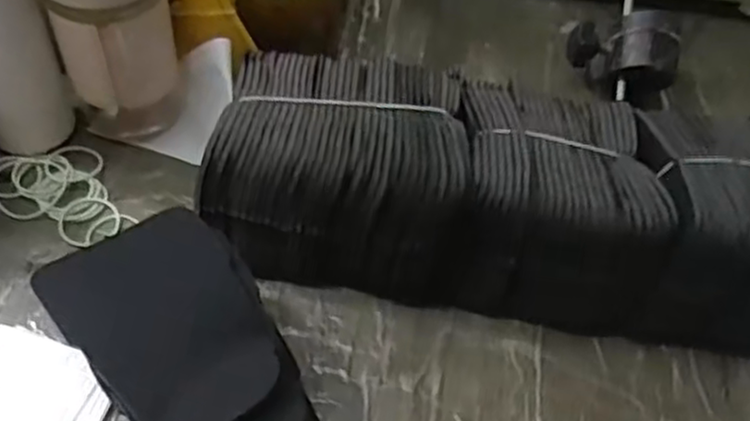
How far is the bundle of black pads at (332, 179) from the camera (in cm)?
47.6
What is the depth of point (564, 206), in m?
0.419
